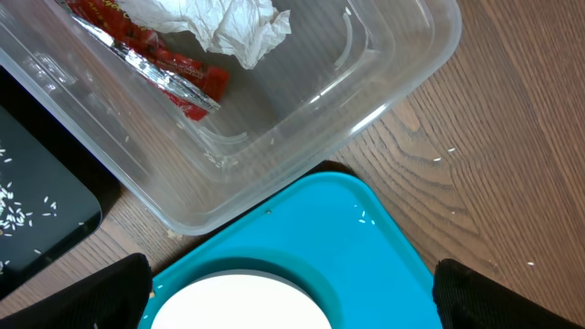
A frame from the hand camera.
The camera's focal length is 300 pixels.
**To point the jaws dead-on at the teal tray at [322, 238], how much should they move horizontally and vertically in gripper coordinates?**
Right: 2.8 centimetres / down: 11.8 centimetres.

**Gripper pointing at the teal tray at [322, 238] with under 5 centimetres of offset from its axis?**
No.

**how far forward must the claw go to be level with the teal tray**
15.7 centimetres.

